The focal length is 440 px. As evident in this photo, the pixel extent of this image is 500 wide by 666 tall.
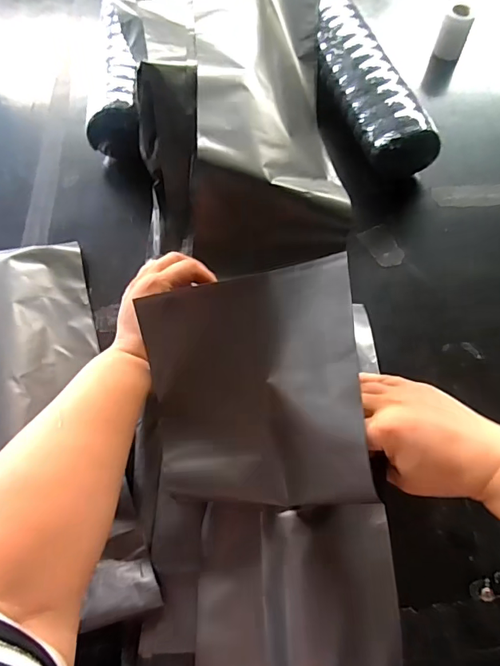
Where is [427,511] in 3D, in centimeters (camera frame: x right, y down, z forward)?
(18.4, 18.6, 44.5)

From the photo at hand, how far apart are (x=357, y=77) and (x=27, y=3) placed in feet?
2.058

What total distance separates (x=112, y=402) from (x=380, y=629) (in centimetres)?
30.2

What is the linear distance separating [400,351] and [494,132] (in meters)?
0.448

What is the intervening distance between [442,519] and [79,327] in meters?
0.453

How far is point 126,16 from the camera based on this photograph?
65.7 centimetres

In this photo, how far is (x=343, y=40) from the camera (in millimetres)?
667

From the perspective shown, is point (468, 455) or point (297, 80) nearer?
point (468, 455)

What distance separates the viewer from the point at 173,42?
61.6 centimetres

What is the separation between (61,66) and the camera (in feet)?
2.462

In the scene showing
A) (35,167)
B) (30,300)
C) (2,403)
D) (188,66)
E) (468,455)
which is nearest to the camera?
(468,455)

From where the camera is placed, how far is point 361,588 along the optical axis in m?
0.384

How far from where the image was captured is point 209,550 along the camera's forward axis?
412mm

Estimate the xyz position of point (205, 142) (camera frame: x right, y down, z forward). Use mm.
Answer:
(-52, -223, 531)

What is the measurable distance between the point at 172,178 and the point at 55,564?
466 mm

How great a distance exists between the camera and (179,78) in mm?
576

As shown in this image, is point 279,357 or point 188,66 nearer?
point 279,357

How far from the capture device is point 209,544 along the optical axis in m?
0.414

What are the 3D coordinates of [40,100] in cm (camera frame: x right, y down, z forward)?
(-32.2, -35.9, 71.6)

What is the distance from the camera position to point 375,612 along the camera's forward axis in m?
0.378

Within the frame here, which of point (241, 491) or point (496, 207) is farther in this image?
point (496, 207)

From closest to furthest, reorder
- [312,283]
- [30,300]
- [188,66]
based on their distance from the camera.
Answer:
[312,283] < [30,300] < [188,66]
